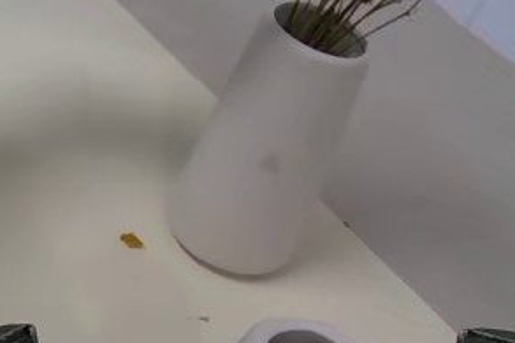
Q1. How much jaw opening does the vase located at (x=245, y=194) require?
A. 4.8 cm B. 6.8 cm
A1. B

